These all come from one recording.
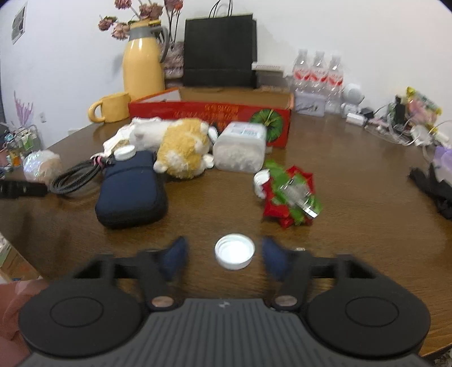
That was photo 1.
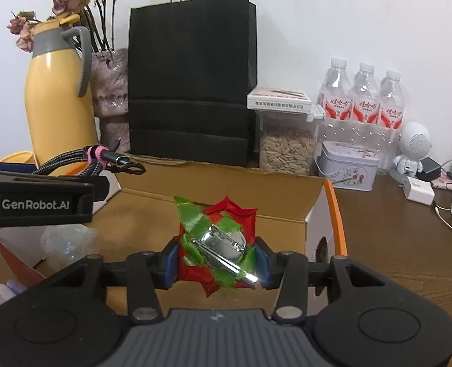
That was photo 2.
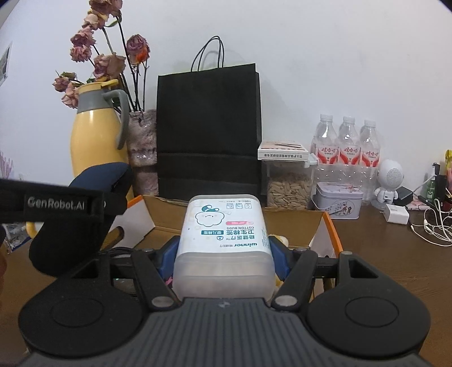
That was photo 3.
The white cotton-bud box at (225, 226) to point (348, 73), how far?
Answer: Approximately 549 mm.
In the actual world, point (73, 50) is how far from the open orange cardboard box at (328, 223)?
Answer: Approximately 732 mm.
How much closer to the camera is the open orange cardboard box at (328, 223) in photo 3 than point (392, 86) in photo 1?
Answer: 292 mm.
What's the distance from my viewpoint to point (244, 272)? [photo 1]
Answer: Approximately 154 mm.
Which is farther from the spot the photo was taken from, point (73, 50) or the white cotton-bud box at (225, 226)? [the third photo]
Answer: Point (73, 50).
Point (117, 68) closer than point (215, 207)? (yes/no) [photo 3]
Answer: No.
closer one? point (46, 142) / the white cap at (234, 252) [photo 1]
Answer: The white cap at (234, 252).
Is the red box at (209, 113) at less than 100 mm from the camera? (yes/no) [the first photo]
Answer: No.
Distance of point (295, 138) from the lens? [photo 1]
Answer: Approximately 405 mm.
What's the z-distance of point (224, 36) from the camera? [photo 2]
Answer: Approximately 362 mm.
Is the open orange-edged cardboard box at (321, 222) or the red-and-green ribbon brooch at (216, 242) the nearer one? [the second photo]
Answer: The red-and-green ribbon brooch.
